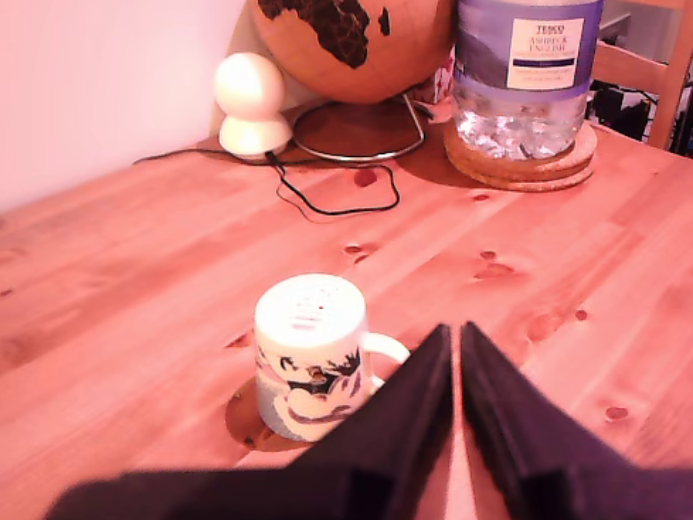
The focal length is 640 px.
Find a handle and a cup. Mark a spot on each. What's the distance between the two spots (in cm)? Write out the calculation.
Handle: pixel (374, 343), depth ≈ 41.4 cm
Cup: pixel (315, 343), depth ≈ 39.3 cm
Difference in the image plane ≈ 3.5 cm
Depth difference = 41.4 − 39.3 = 2.1 cm
Straight-line distance = √(difference in the image plane² + depth difference²) = √(3.5² + 2.1²) = 4.1 cm
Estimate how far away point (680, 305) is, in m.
0.559
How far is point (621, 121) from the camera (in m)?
1.540
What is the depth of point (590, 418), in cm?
45.3
